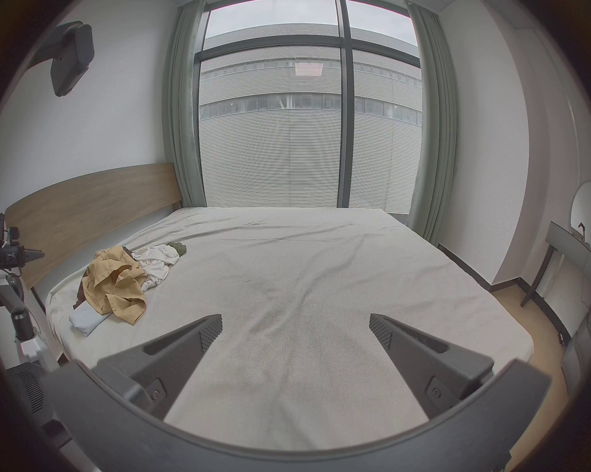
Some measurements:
Input: The point at (306, 135) is less than 60 centimetres from camera, true? Yes or no?
Output: no
Input: The point at (344, 337) is less than 20 centimetres from camera, true? Yes or no?
Output: no
Input: The point at (341, 218) is less than 220 centimetres from camera, true? Yes or no?
Output: yes
Input: The point at (169, 281) is less than 20 centimetres from camera, true? Yes or no?
Output: no
Input: The point at (249, 178) is less than 100 centimetres from camera, true? Yes or no?
Output: no
Input: The point at (427, 245) is less than 50 centimetres from camera, true? Yes or no?
Output: no
Input: Can you tell if the point at (250, 238) is more than 150 centimetres away from the camera? Yes or no?
Output: no
